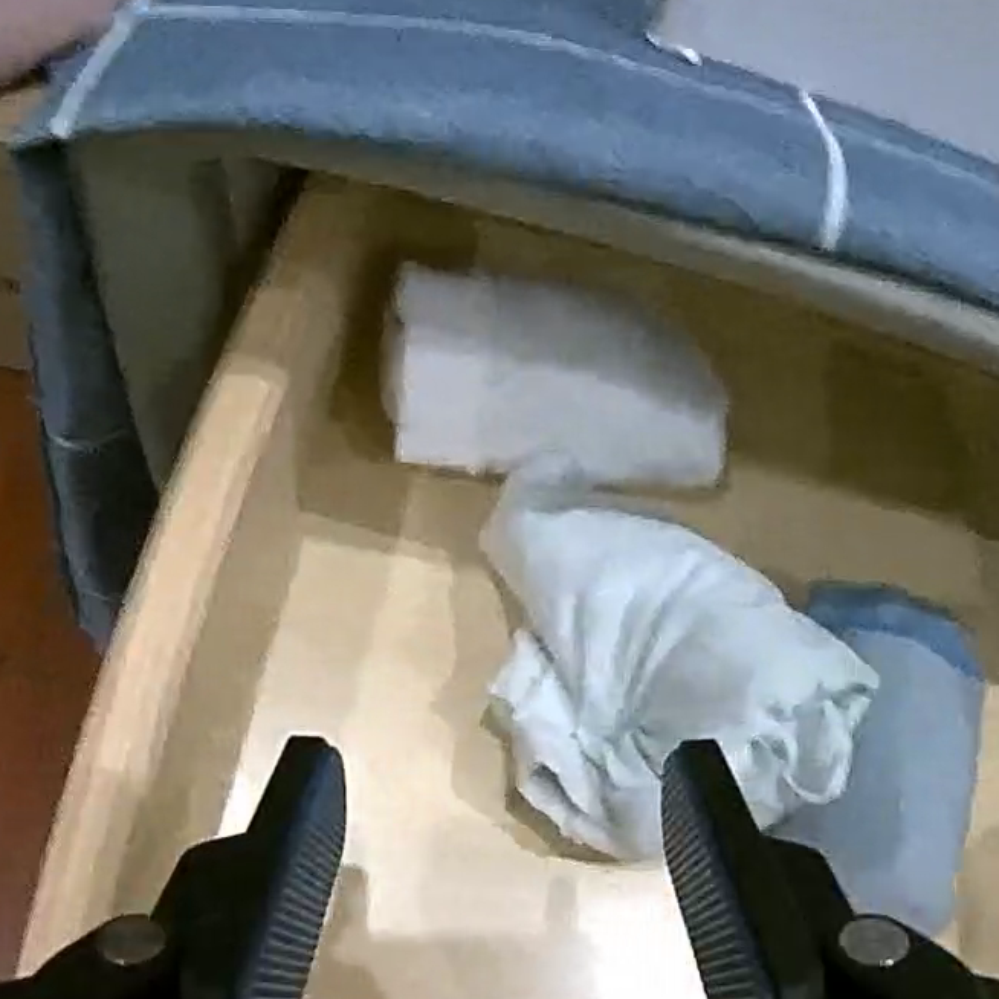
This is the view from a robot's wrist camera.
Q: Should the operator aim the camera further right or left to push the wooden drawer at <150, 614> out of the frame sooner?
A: right
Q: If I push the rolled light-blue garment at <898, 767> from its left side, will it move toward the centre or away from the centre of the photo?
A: away from the centre
